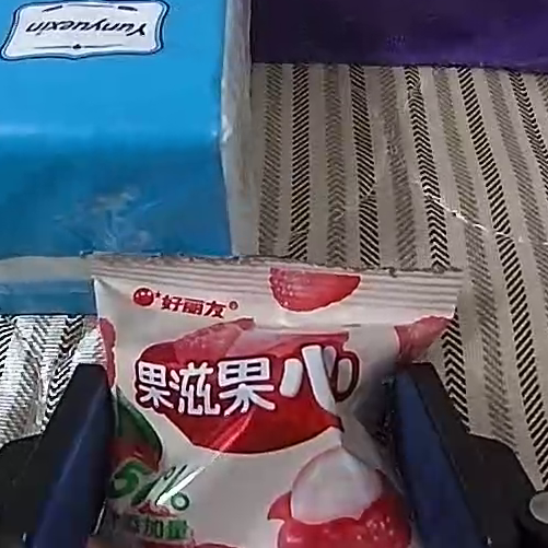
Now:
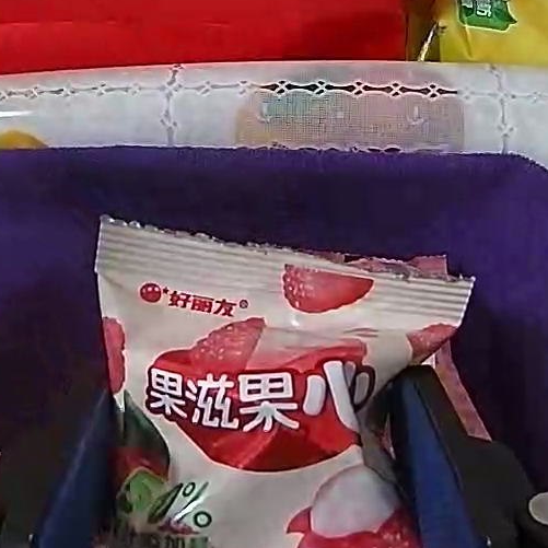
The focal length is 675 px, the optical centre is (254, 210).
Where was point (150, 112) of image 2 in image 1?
out of view
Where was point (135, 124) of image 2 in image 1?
out of view
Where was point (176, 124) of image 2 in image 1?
out of view
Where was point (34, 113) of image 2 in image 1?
out of view
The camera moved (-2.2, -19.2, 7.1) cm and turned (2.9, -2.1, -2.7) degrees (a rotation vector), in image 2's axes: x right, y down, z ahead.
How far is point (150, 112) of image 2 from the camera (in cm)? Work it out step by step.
Same point in image 1: out of view, so can't triangulate
Depth ≈ 24.6 cm
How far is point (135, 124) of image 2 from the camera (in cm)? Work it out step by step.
Same point in image 1: out of view, so can't triangulate
Depth ≈ 24.6 cm
